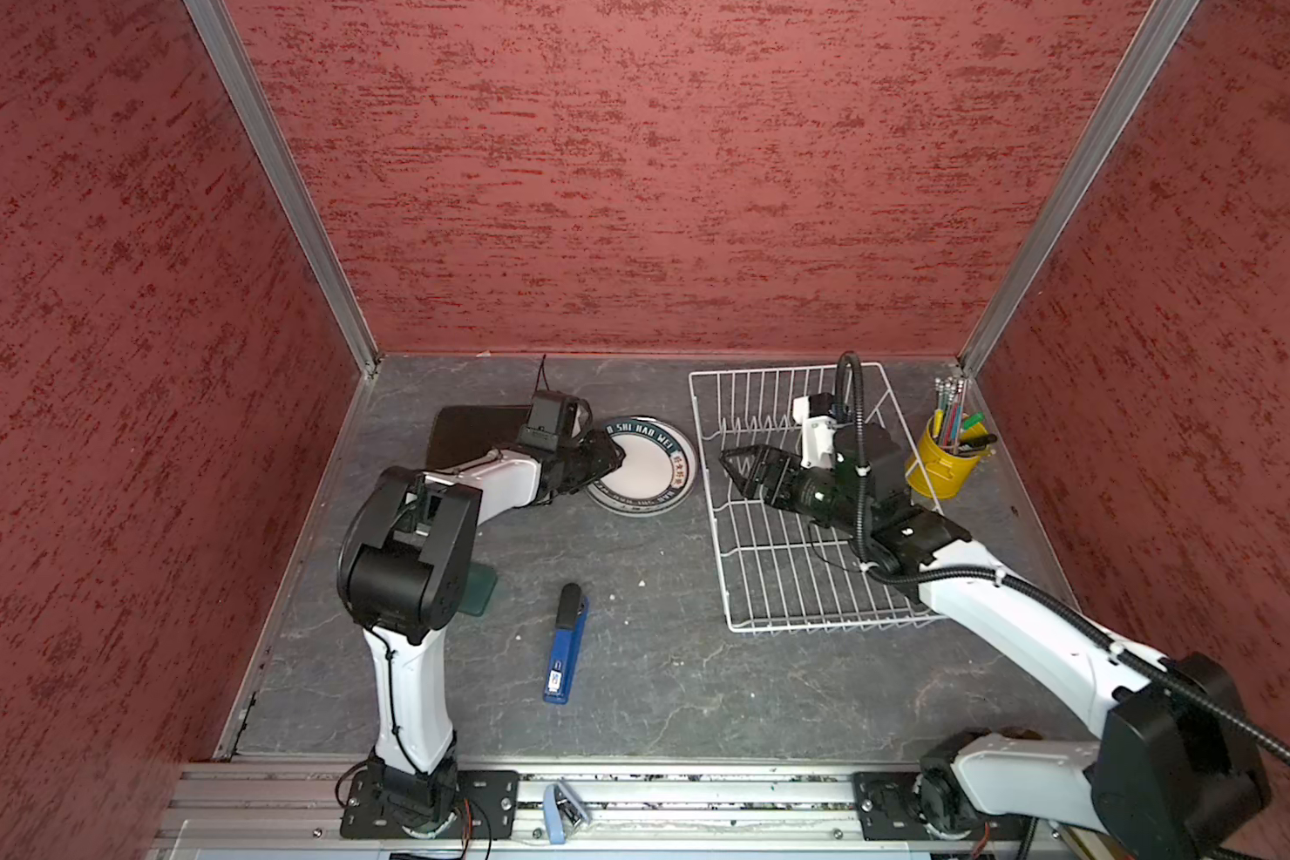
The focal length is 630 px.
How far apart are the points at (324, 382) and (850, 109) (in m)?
0.977
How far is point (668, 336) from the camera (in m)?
1.249
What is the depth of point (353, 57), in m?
0.855
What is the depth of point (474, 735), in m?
0.805
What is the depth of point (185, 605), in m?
0.776
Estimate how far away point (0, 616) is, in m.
0.550
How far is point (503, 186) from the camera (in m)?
0.995
